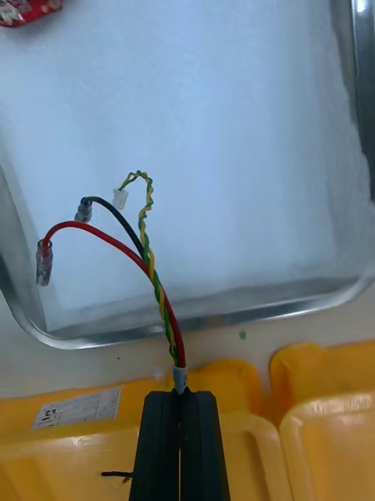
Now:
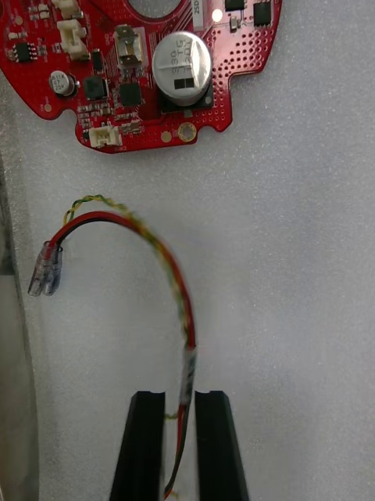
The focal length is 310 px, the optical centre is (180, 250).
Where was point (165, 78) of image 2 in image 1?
out of view
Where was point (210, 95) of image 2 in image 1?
out of view
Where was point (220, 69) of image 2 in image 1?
out of view
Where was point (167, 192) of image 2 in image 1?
[58, 47]
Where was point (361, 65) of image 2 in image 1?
out of view
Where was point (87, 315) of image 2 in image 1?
[37, 147]
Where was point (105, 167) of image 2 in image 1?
[21, 42]
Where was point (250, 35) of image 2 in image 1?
out of view
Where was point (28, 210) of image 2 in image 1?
out of view
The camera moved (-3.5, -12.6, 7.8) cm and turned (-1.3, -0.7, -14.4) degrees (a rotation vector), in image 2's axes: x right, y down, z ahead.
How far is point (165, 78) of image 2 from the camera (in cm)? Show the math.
In image 1: out of view, so can't triangulate
Depth ≈ 8.1 cm
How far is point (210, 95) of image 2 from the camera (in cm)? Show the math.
In image 1: out of view, so can't triangulate
Depth ≈ 9.6 cm
